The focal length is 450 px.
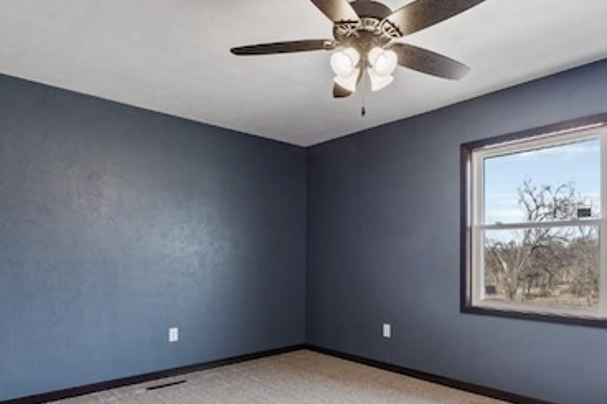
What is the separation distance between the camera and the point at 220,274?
4.54 meters

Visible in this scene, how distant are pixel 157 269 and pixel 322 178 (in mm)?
1996

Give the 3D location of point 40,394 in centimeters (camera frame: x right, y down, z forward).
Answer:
(-194, 147, 346)

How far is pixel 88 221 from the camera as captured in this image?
3.85 m

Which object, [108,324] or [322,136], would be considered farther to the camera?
[322,136]

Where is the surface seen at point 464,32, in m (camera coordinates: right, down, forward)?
(0.94, -0.96, 2.61)

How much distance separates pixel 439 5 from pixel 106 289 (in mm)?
3330

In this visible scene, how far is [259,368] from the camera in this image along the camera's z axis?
4.25 meters

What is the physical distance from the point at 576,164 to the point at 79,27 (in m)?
3.29

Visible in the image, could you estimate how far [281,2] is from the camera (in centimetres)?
242

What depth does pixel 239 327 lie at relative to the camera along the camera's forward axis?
460 cm

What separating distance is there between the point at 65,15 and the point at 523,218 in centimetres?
325

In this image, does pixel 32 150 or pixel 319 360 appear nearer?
pixel 32 150

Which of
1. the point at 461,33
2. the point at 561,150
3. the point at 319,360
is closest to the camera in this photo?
the point at 461,33

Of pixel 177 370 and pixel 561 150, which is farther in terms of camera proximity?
pixel 177 370

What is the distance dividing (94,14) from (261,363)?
3240 millimetres

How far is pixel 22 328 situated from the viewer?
3.47 meters

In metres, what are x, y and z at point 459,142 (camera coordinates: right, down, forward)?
(1.33, -0.49, 3.71)

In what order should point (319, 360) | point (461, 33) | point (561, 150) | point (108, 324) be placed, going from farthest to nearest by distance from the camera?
point (319, 360) → point (108, 324) → point (561, 150) → point (461, 33)

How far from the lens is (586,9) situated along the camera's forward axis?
7.60ft

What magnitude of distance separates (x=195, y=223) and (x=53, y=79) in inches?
61.2

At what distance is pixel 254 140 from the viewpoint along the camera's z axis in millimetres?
4958

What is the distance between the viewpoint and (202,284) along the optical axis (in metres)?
4.40
